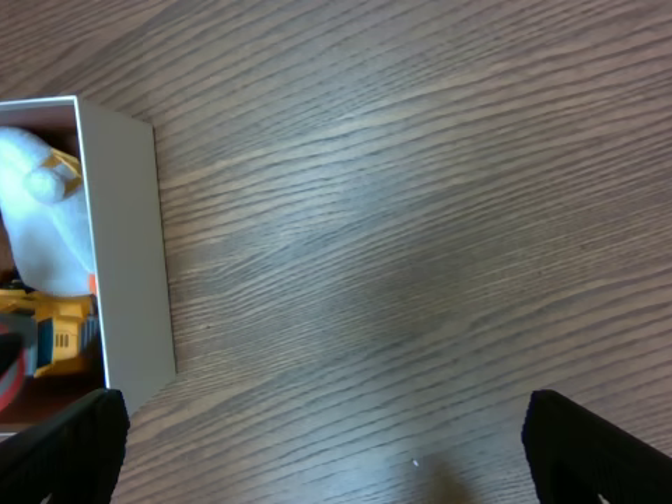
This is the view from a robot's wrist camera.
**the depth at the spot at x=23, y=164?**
275mm

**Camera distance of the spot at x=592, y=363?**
328mm

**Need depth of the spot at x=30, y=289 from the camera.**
319mm

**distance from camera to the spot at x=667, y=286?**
320mm

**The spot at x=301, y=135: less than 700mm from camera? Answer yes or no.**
Yes

